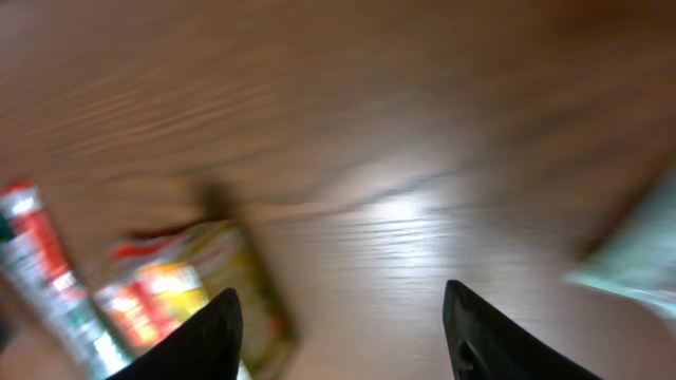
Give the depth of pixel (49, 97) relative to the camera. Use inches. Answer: 11.3
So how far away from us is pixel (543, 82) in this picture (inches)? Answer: 5.5
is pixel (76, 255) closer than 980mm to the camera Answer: Yes.
